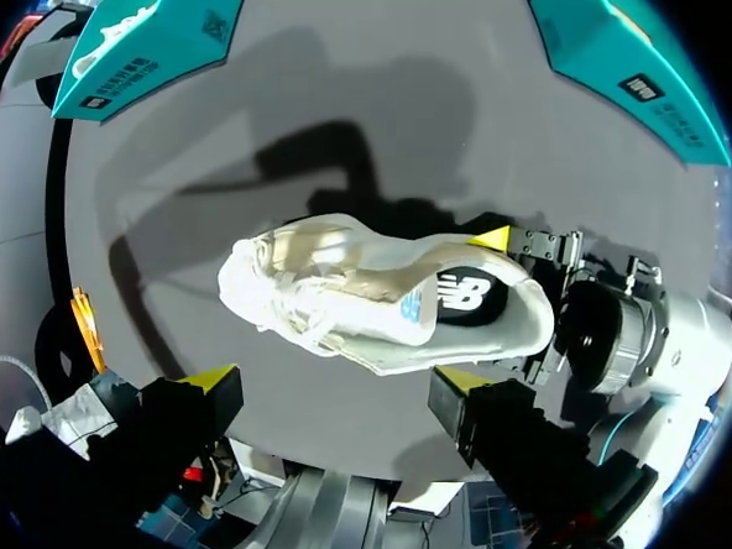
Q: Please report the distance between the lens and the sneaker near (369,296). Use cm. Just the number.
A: 15.7
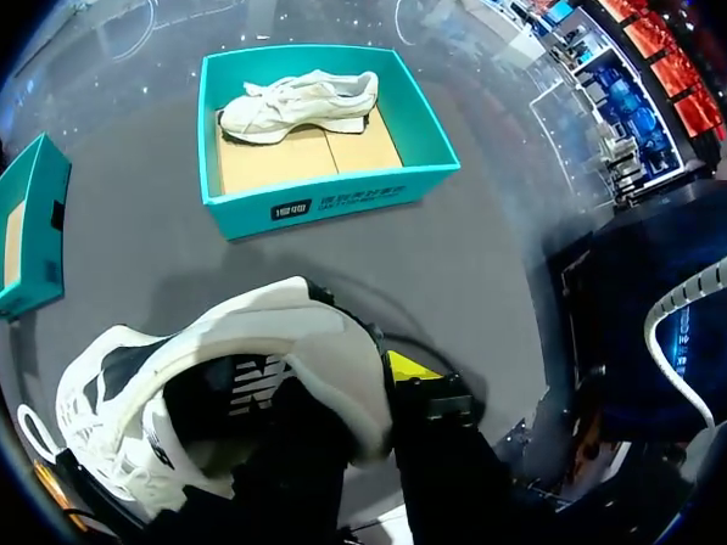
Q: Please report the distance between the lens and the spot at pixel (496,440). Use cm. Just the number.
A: 47.5
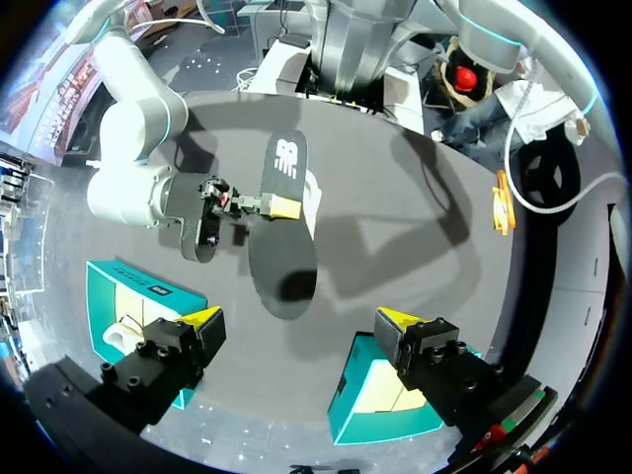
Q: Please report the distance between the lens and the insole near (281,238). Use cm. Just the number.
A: 26.3
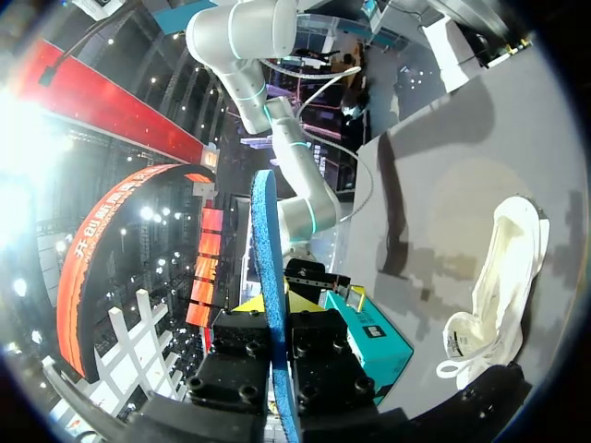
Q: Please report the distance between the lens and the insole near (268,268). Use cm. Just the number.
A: 7.8
